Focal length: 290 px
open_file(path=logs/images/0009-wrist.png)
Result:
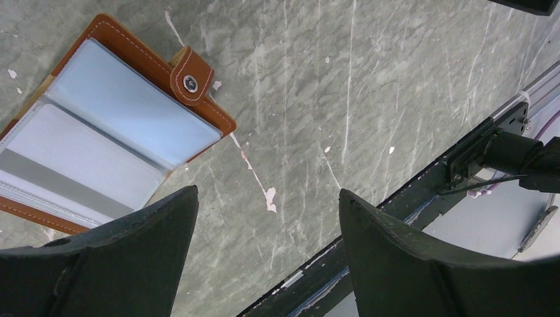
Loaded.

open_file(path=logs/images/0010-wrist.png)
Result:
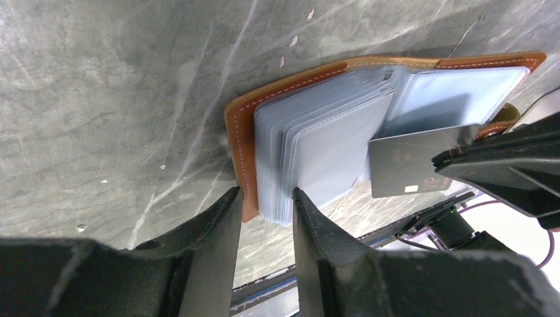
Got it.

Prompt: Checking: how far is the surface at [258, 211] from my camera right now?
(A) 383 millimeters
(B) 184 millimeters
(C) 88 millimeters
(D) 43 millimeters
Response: B

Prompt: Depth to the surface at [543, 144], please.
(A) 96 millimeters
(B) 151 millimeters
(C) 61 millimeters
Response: B

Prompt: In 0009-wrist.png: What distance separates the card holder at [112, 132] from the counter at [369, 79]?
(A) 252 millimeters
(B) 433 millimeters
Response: A

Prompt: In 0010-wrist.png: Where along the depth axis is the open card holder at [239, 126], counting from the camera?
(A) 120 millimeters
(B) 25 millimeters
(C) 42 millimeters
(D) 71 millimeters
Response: A

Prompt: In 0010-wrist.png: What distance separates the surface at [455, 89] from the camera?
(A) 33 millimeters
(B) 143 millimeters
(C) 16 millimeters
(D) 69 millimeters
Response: B

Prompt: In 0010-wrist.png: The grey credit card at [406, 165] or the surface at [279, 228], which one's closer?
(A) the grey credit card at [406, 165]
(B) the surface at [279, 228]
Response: A

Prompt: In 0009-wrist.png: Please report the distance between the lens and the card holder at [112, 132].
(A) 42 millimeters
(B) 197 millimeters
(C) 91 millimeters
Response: B

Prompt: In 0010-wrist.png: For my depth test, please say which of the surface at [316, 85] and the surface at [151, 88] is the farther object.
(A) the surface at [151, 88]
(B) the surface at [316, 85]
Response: B

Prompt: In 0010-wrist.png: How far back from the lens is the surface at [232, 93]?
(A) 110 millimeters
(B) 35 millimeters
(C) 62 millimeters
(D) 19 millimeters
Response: A

